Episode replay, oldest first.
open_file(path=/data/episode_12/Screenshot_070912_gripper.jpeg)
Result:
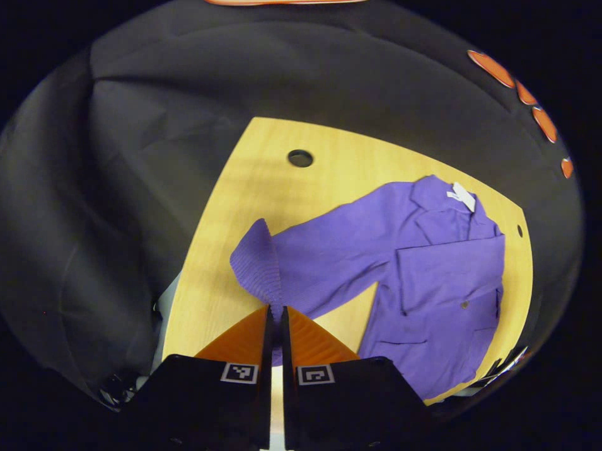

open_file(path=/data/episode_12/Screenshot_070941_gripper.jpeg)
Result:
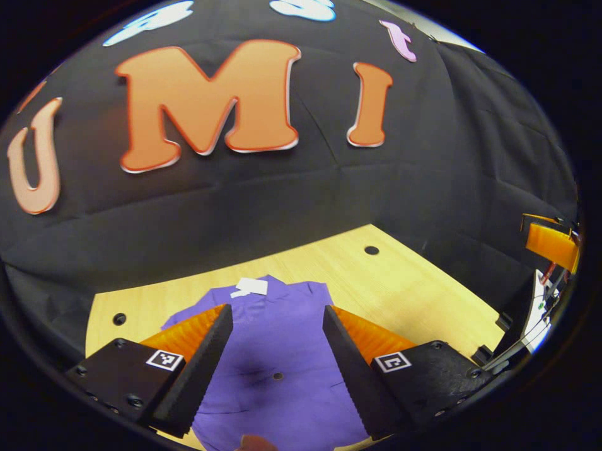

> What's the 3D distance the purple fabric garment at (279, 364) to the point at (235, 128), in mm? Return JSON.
{"answer_mm": 558}
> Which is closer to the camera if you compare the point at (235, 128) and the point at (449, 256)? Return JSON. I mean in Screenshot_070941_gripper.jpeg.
{"answer": "point at (235, 128)"}
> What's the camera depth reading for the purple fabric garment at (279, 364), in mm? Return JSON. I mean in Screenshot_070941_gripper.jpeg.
{"answer_mm": 329}
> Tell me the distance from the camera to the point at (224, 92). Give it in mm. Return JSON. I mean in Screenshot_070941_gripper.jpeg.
{"answer_mm": 282}
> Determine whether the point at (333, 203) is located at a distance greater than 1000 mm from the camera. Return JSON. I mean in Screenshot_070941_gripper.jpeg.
{"answer": false}
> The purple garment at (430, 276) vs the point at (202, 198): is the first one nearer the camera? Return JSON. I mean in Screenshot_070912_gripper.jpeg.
{"answer": true}
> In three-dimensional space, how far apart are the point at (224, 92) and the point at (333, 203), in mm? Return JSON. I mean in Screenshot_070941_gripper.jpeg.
{"answer_mm": 467}
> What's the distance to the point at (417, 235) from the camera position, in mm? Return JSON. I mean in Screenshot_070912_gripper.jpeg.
{"answer_mm": 351}
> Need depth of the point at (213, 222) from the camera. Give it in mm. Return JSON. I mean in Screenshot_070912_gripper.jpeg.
{"answer_mm": 324}
